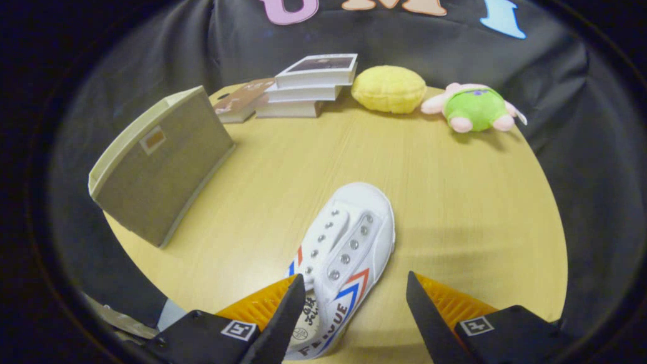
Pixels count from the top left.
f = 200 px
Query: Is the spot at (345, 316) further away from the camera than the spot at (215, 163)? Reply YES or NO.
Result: NO
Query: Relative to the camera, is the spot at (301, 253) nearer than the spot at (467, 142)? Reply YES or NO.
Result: YES
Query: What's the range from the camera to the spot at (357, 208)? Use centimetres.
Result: 20.8 cm
